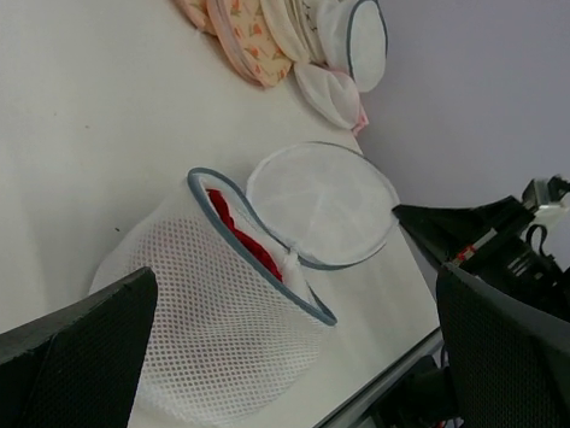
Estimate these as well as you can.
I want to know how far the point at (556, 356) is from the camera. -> 78mm
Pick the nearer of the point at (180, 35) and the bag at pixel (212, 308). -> the bag at pixel (212, 308)
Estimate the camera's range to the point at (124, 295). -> 122mm
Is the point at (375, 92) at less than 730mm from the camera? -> no
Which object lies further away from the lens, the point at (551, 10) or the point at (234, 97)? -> the point at (551, 10)
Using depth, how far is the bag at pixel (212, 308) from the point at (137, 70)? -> 324mm
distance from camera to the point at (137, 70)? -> 530mm
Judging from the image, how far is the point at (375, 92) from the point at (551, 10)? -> 329mm
